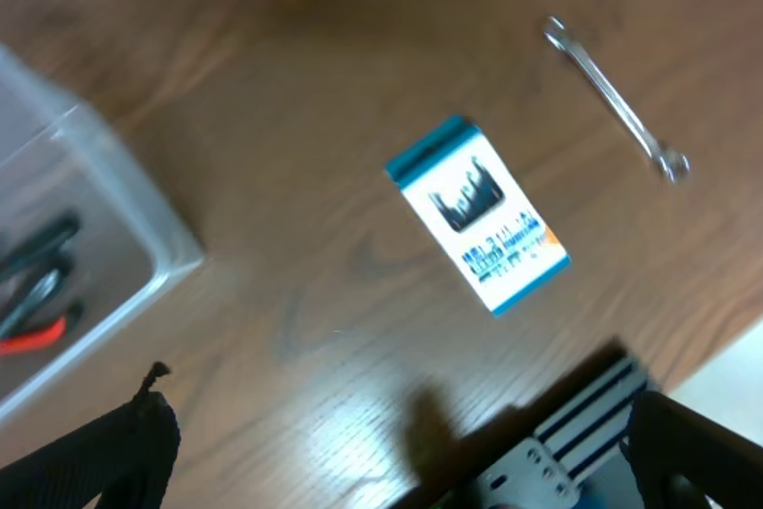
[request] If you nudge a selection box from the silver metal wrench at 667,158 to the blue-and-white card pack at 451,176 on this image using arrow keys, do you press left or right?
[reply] left
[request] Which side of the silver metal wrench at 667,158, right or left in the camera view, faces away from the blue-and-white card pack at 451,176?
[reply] right
